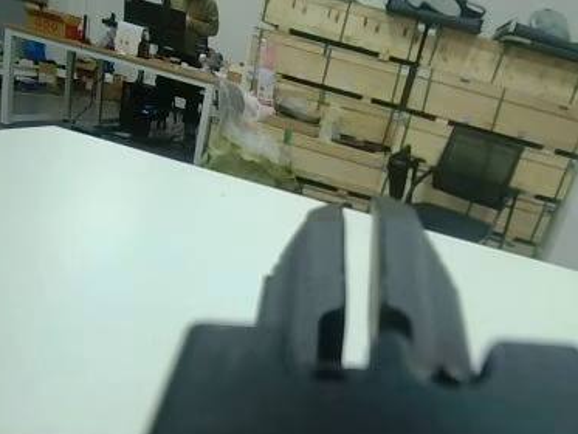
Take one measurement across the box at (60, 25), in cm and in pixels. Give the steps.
Actual span ≈ 38.9 cm
Opposite edges: (28, 16), (81, 31)
Span in pixels = sqrt((81 - 28)^2 + (31 - 16)^2) = 55 px
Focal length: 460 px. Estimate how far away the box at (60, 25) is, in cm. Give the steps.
Depth = focal length * actual span / span in pixels = 460 * 38.9 / 55 = 325.3 cm
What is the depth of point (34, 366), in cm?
22.7
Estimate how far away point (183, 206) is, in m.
0.485
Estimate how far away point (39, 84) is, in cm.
386.3
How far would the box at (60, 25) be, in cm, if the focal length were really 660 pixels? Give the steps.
Depth = focal length * actual span / span in pixels = 660 * 38.9 / 55 = 466.8 cm
